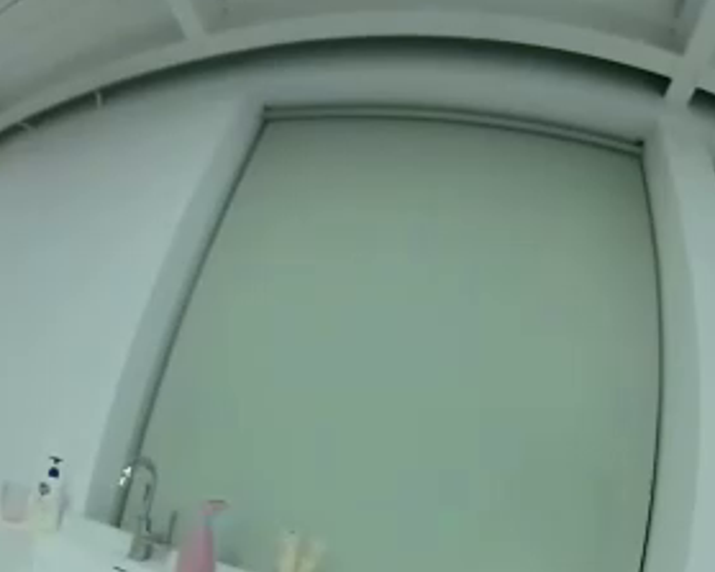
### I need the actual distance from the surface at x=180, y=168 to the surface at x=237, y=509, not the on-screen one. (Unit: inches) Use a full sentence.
The direct distance between the surface at x=180, y=168 and the surface at x=237, y=509 works out to 50.3 in.

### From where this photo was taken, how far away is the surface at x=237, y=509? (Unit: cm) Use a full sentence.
The z-distance from the camera to the surface at x=237, y=509 is 94.0 cm.

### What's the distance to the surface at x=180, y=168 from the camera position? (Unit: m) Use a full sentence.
In this image, the depth of the surface at x=180, y=168 is roughly 1.506 m.

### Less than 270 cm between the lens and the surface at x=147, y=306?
Yep

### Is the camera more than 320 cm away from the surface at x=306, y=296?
Nope

